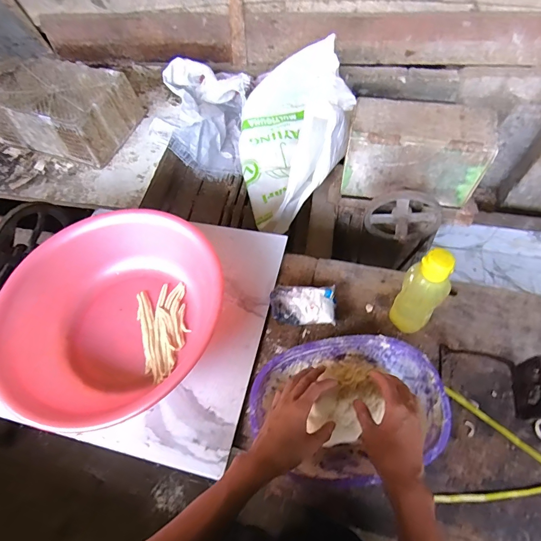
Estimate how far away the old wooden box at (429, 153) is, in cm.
101.3
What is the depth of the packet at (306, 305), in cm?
74.2
